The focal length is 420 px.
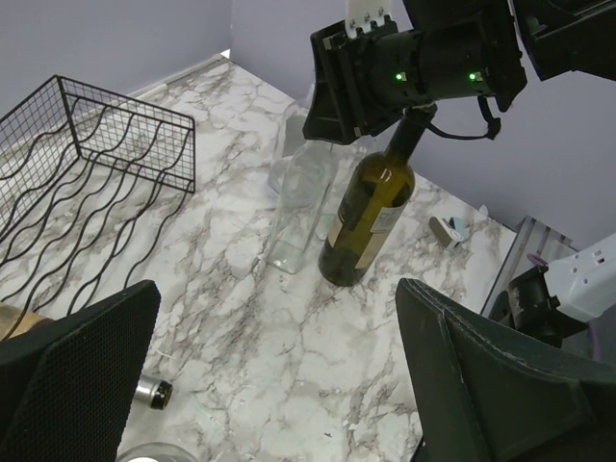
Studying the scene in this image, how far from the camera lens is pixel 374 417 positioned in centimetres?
50.4

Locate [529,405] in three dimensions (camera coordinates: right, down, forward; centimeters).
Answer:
(3.6, 2.8, 6.8)

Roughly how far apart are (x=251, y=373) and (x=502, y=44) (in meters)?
0.422

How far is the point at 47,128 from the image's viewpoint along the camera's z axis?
682 mm

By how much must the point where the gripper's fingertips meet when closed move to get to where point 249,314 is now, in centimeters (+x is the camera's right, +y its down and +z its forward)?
(-6.7, 9.0, 40.5)

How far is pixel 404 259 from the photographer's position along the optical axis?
2.226 feet

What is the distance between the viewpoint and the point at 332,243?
1.865ft

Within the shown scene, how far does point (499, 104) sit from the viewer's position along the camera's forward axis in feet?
1.026

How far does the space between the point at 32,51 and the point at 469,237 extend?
0.758 meters

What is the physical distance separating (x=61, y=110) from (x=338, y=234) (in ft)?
1.697

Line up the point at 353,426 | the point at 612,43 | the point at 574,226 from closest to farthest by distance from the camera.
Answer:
1. the point at 612,43
2. the point at 353,426
3. the point at 574,226

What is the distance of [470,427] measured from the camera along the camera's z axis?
0.091m

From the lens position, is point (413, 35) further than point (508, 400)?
Yes

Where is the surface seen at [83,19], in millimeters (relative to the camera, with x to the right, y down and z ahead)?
(-351, -329, 637)

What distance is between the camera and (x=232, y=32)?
95.0 centimetres

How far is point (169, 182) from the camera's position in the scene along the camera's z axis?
66.9 cm

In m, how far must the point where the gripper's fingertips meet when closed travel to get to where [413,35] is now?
0.253

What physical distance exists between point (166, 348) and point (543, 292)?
1.493 feet

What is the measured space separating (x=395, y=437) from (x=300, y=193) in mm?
314

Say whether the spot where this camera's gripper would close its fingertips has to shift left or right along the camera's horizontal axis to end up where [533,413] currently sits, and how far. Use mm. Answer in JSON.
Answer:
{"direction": "right", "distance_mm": 48}

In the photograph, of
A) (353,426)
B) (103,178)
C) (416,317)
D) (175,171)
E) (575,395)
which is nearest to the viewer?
(575,395)

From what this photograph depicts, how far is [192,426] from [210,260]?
22.4cm

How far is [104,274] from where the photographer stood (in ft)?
1.768

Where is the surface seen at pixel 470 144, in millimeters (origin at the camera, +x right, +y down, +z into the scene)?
(303, -161, 790)

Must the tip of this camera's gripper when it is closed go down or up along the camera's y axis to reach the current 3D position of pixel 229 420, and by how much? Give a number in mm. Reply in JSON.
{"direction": "down", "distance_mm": 193}

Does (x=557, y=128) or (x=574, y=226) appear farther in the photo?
(x=574, y=226)

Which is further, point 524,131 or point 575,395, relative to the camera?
point 524,131
